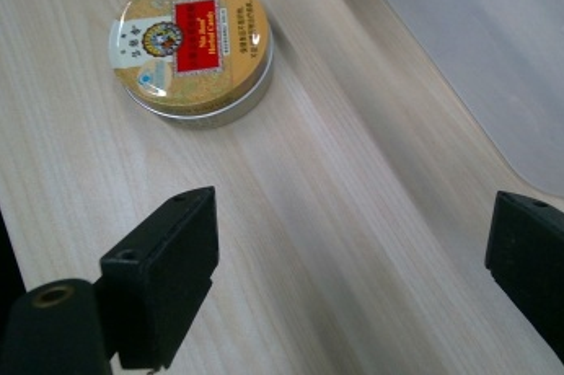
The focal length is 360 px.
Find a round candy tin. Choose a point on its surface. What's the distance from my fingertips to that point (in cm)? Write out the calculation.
Where the fingertips would meet: pixel (345, 208), depth ≈ 11.2 cm
Round candy tin: pixel (191, 35), depth ≈ 15.5 cm
Forward = object depth - fingertip depth = 15.5 - 11.2 = 4.3 cm
Right of the fingertips ≈ -6.4 cm
Down from the fingertips ≈ -7.3 cm
Straight-line distance = √(forward² + right² + down²) = √(4.3² + (-6.4)² + (-7.3)²) = 10.6 cm
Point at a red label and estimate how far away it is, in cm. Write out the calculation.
Location: (196, 13)
Edges: (183, 36), (218, 35)
Size in pixels = √((218 - 183)² + (36 - 35)²) = 35 px
Physical size ≈ 1.5 cm
Distance = focal length · physical size / size in pixels = 360 · 1.5 / 35 = 15.4 cm
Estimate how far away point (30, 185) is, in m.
0.161
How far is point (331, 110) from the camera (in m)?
0.168
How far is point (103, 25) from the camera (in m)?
0.184
